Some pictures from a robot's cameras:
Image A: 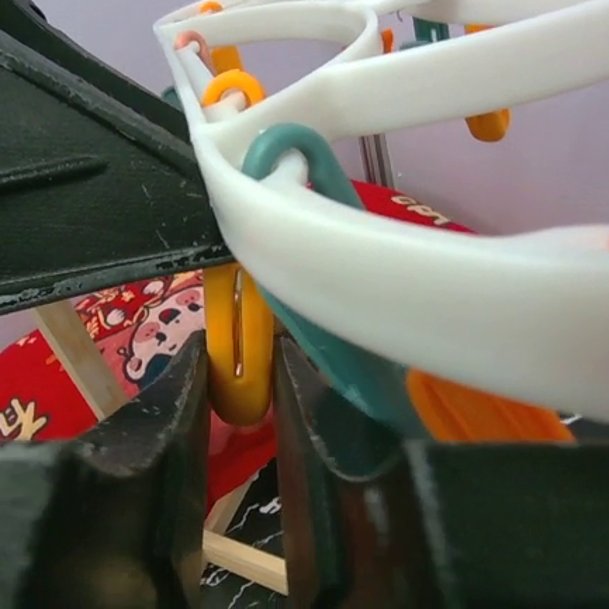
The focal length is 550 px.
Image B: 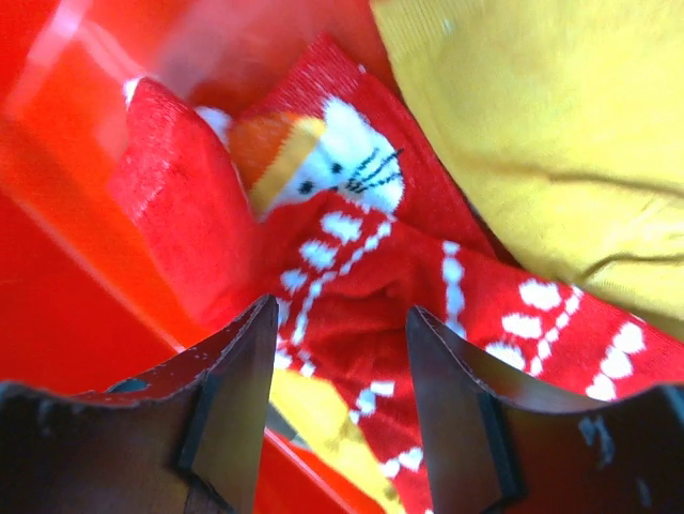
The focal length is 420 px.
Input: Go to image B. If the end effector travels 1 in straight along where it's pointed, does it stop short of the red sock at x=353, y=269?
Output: No
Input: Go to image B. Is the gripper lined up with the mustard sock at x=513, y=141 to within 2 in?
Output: No
